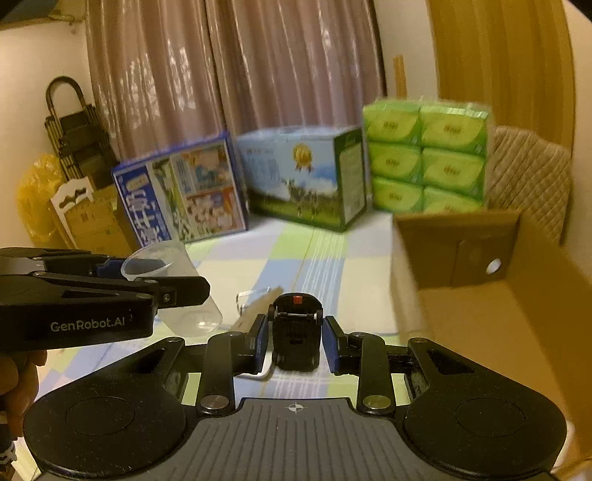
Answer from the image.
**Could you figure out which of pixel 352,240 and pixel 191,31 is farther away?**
Pixel 191,31

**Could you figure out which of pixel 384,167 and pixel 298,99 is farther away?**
Pixel 298,99

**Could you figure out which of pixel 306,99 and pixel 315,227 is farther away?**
Pixel 306,99

